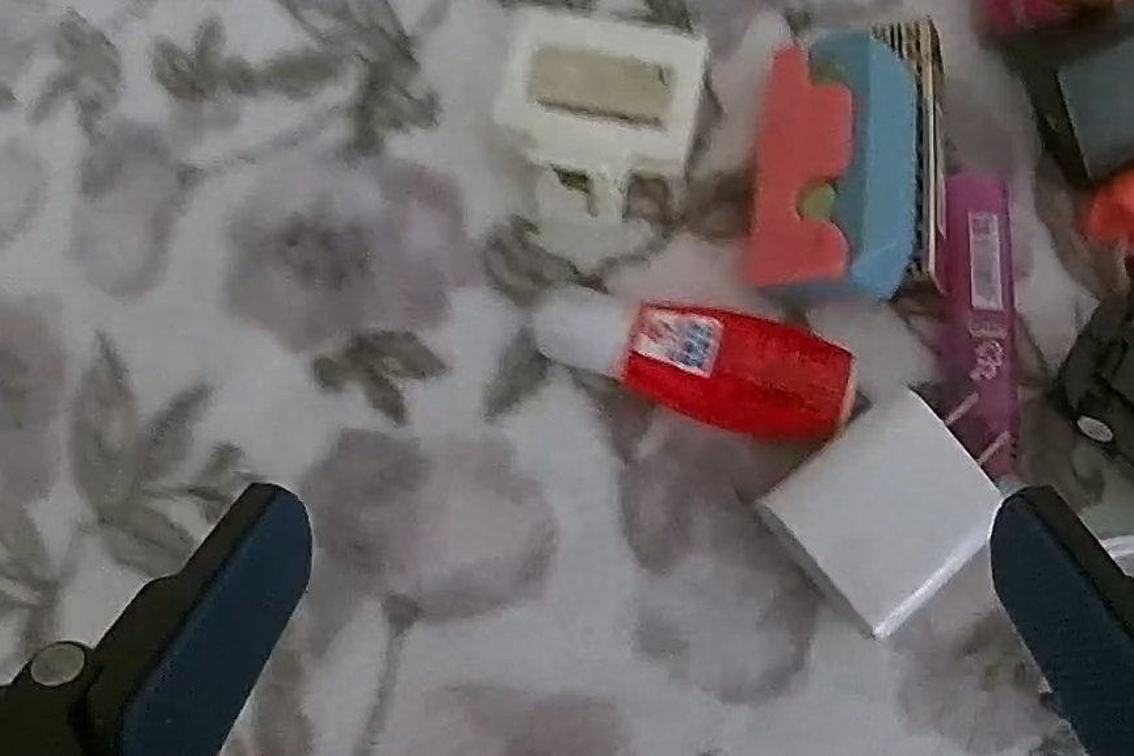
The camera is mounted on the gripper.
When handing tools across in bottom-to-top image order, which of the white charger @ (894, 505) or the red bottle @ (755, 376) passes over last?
The red bottle.
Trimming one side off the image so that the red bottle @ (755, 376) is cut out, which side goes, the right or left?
Right.
